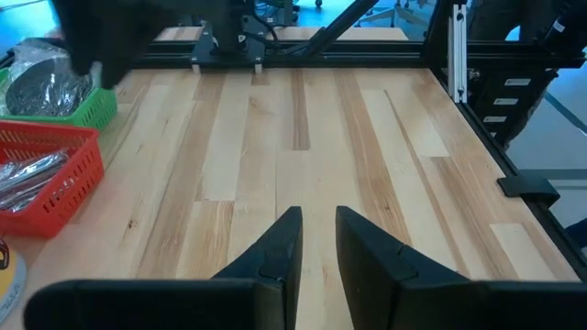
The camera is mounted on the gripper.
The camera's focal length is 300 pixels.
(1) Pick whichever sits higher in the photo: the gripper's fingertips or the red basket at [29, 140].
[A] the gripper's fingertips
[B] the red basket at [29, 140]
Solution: B
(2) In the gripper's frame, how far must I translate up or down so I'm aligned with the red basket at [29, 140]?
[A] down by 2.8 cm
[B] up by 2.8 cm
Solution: A
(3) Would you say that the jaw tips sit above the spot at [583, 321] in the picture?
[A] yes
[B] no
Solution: A
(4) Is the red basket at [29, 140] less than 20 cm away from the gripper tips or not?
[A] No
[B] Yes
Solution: A
